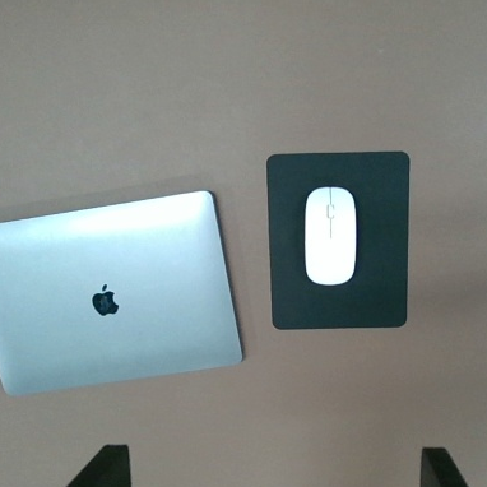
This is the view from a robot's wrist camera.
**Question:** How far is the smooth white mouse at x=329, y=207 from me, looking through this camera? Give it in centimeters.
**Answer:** 56.2 centimeters.

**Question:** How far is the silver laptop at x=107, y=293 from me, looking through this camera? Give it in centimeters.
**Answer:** 59.1 centimeters.

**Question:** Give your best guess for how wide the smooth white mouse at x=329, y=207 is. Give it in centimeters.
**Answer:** 5.9 centimeters.

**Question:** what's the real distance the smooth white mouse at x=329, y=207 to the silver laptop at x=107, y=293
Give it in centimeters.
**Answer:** 28.4 centimeters.

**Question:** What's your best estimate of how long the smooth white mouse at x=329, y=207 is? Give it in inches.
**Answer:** 4.5 inches.

